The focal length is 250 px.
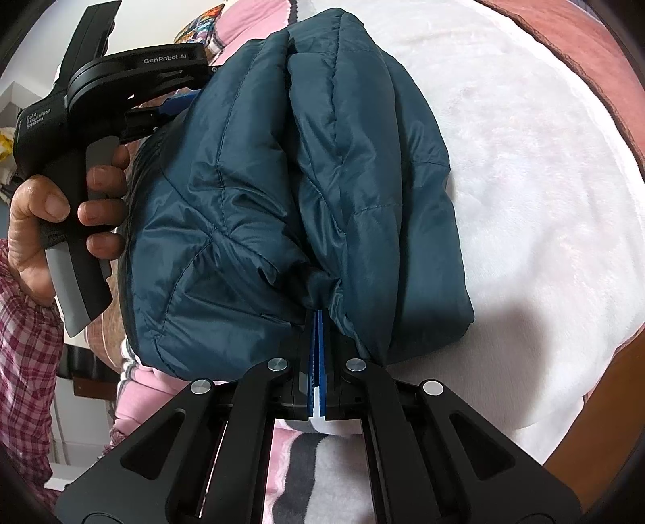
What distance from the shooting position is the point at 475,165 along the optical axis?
0.164 m

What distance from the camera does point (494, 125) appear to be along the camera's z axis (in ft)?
0.513

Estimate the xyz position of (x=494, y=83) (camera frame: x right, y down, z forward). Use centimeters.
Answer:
(17.9, -18.1, 15.8)

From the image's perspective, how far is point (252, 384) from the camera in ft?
0.227

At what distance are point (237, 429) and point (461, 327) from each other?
5.28 inches

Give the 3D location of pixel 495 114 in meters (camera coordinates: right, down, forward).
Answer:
(0.161, -0.133, 0.156)

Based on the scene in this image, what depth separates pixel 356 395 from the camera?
71 millimetres

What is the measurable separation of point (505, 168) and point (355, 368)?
0.188 meters

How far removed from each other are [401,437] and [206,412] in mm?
56

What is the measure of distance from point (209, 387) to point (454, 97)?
28.7cm

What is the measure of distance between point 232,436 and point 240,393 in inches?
0.67

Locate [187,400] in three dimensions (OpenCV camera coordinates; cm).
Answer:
(-4.2, 4.4, 5.9)

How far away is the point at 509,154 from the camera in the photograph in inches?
5.75

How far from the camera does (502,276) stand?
140mm

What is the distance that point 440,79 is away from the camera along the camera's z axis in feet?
0.627

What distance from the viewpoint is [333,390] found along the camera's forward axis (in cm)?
7.4

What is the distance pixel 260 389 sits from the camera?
0.222 feet
